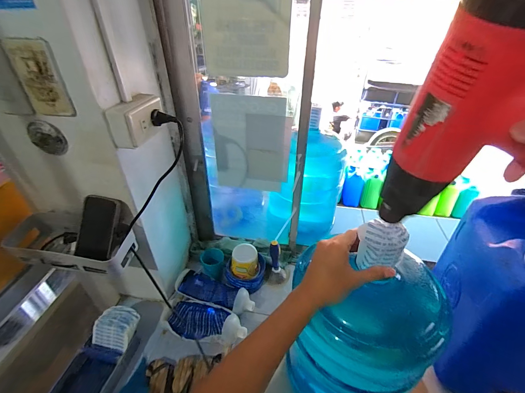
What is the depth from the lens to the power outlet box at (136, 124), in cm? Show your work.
Opposite edges: (105, 110), (161, 110)
Actual span across the view ≈ 11.7 cm
Span in pixels = 161 − 105 = 56 px
Focal length ≈ 270 px
Depth = focal length × actual span / span in pixels = 270 × 11.7 / 56 = 56.4 cm
